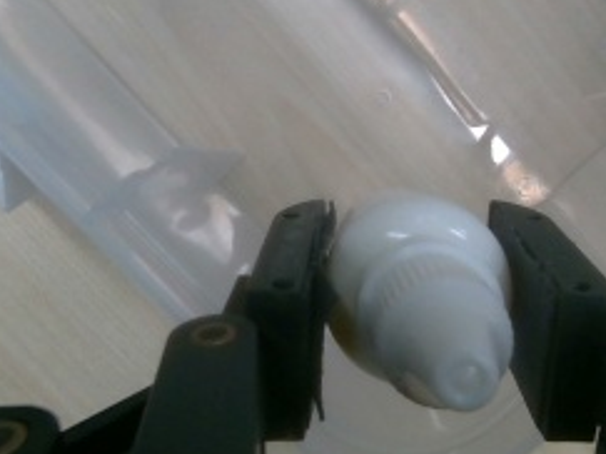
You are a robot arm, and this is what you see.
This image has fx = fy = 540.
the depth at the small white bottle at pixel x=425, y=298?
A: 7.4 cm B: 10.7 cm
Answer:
A
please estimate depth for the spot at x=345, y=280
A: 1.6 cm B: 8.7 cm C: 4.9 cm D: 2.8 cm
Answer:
B
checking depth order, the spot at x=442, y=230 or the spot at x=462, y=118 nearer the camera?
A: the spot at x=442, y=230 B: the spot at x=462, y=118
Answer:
A
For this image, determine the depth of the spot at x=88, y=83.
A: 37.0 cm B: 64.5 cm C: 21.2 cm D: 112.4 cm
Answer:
C
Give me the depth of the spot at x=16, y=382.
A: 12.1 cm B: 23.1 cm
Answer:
B
